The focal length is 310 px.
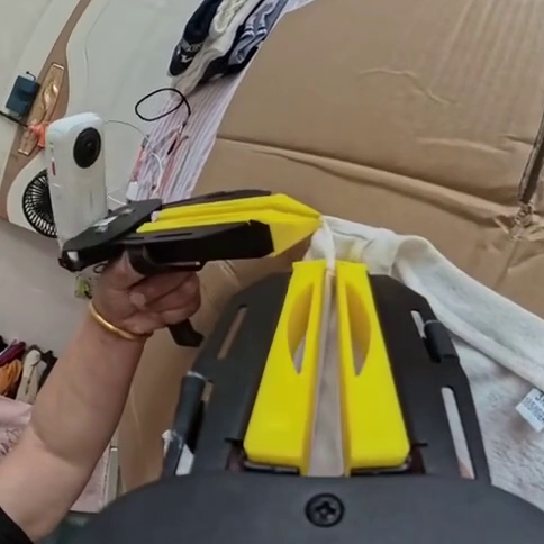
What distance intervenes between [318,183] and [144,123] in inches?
40.92

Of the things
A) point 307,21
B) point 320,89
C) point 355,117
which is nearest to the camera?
point 355,117

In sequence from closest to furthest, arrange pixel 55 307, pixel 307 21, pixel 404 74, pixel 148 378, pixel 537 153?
pixel 537 153
pixel 404 74
pixel 307 21
pixel 148 378
pixel 55 307

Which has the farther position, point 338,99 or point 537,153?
point 338,99

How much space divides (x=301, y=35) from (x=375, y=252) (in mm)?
415

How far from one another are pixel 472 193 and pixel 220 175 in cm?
41.3

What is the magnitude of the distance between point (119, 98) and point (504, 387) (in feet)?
4.275

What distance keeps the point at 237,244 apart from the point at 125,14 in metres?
1.279

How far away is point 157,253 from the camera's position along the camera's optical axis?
19.6 centimetres

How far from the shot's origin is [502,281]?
13.5 cm

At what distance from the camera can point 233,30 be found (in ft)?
1.894

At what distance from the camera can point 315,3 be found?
410 mm

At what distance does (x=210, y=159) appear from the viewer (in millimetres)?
575

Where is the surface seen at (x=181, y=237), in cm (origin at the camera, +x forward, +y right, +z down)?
(18.9, -5.5, -2.0)

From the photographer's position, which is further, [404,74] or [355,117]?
[355,117]

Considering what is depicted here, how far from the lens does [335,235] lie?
227 millimetres

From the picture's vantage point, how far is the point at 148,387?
56.1cm

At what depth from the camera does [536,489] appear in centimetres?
9.1

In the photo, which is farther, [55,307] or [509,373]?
[55,307]

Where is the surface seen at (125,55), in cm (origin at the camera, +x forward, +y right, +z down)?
(94.7, -57.0, -77.4)

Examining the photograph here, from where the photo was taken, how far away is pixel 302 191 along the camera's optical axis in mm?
301

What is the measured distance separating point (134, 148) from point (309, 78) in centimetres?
95.3

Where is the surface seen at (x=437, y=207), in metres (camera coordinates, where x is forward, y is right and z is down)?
(0.177, 0.103, -0.041)
